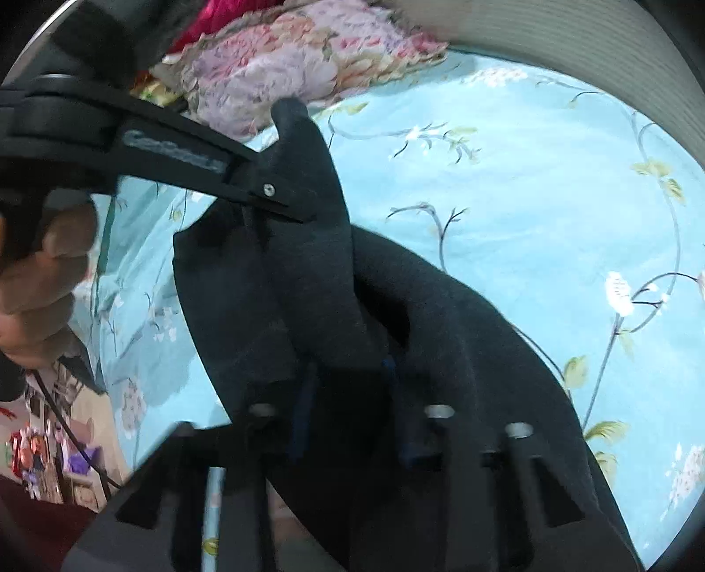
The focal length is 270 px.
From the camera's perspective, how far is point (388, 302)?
0.127m

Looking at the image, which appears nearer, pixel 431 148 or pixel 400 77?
pixel 431 148

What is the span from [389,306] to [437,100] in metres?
0.269

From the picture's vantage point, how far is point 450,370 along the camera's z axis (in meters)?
0.097

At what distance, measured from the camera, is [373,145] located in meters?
0.235

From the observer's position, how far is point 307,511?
85 millimetres

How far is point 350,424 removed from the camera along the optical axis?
10.1 centimetres

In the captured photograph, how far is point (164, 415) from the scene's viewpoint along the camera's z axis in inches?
6.75

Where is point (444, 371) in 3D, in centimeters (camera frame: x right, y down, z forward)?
(3.6, 3.0, 9.7)

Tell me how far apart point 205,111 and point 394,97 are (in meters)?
0.289

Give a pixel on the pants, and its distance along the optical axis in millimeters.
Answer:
[309, 273], 129 millimeters

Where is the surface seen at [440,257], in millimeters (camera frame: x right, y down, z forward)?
(56, -21, 161)

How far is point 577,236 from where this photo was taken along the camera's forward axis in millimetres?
133

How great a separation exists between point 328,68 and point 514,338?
0.394 m

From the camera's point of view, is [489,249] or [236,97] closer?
[489,249]

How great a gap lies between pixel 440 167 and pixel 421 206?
0.047 m

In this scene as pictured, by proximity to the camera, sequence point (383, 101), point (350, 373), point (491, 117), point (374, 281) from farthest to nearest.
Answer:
point (383, 101), point (491, 117), point (374, 281), point (350, 373)

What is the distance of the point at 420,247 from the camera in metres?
0.169
